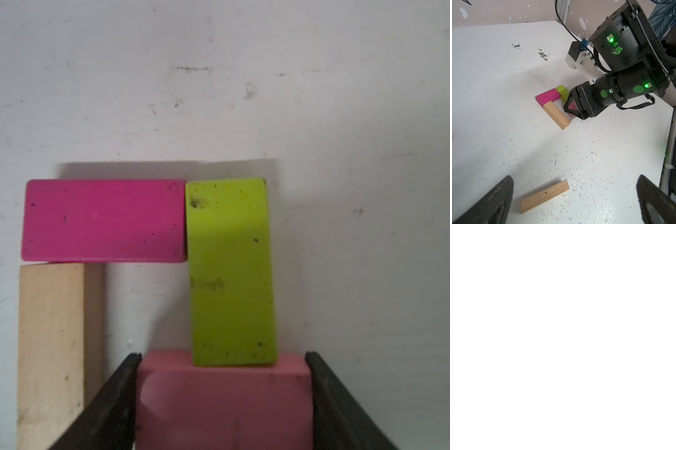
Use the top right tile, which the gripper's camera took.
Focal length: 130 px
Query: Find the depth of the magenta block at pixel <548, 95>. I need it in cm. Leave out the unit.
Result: 33
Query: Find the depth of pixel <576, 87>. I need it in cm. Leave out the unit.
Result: 25
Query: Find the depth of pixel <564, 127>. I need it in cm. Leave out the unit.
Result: 29
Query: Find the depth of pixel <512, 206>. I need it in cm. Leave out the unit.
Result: 20
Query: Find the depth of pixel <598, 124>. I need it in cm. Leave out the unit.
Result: 34
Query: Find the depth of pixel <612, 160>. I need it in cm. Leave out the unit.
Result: 29
